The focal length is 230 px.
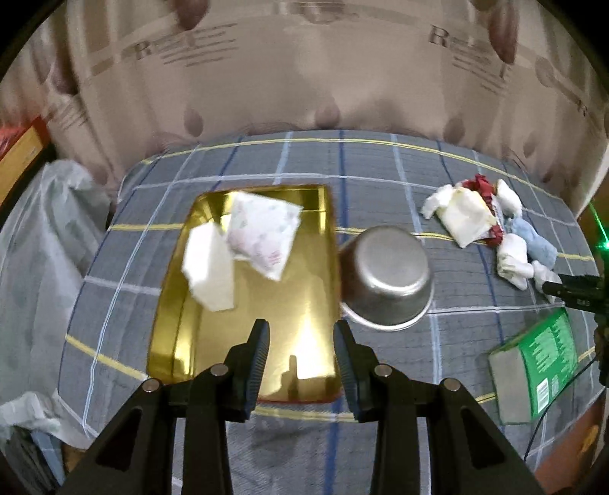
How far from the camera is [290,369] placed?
0.208 m

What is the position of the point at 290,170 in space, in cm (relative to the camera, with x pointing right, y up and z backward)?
(-1.7, 15.1, -36.3)

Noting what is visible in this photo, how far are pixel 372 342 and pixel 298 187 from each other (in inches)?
7.78

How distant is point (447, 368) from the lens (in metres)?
0.192

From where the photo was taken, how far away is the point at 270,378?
8.04 inches

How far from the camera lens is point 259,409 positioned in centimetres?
18.6

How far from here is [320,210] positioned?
0.304 meters

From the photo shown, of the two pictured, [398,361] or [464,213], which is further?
[464,213]

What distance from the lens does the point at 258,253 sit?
0.256 m

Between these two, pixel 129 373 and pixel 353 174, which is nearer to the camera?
pixel 129 373

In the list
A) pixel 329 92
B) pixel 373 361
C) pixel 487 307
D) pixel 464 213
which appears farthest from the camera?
pixel 329 92

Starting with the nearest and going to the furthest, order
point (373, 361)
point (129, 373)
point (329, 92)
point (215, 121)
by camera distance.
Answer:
point (373, 361), point (129, 373), point (329, 92), point (215, 121)

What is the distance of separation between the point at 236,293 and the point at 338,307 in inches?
4.72

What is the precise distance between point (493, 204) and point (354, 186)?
0.763 ft

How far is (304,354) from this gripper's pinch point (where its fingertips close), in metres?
0.101

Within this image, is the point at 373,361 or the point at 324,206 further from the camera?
the point at 324,206

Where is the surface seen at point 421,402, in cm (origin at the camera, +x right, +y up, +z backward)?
(4.2, -4.9, -6.2)

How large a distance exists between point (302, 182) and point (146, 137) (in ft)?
1.374

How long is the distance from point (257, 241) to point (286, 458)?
0.739ft

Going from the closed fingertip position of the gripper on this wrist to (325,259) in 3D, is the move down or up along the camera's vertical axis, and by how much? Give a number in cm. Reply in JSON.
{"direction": "up", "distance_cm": 3.7}

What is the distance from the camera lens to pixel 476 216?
0.246 m

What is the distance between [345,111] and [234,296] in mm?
387

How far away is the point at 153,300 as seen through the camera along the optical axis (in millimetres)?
253

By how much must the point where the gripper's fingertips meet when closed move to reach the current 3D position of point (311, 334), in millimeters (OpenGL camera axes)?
(12, -37, -95)

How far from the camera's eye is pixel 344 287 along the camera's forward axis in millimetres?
235

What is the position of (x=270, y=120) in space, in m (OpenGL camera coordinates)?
(-0.061, 0.287, -0.409)

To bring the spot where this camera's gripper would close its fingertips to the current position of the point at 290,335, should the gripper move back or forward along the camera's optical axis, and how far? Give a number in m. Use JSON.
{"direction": "forward", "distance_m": 0.096}
